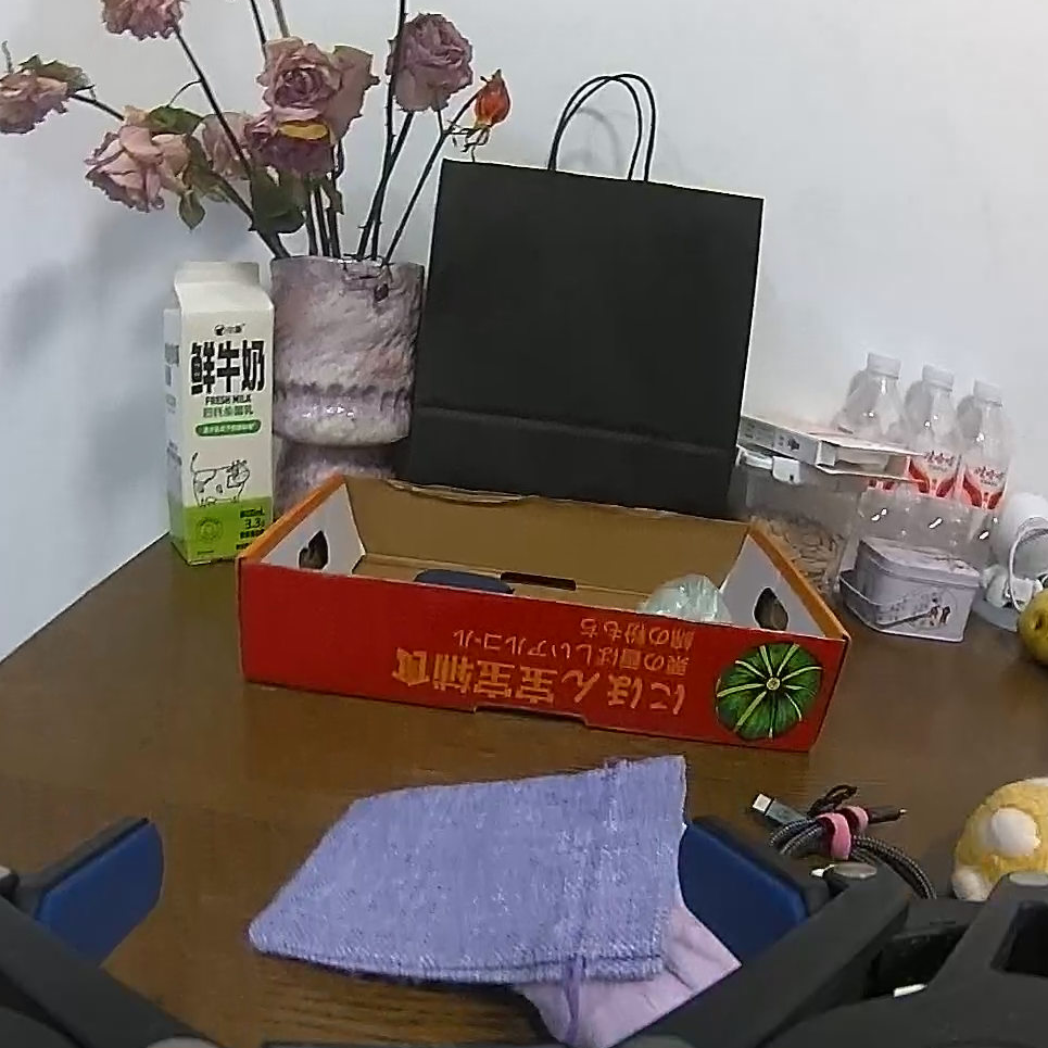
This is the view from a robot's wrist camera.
The real-world distance between the open red cardboard box at (534, 677) and the yellow-and-white plush toy at (1044, 843) is approximately 262 mm.
For the milk carton, the width is 80 mm.
In this image, the depth of the milk carton is roughly 576 mm.
Comparing how far the open red cardboard box and the yellow-and-white plush toy are from the camera, the farther is the open red cardboard box.
For the folded purple cloth versus the black paper bag, closer to the camera is the folded purple cloth.
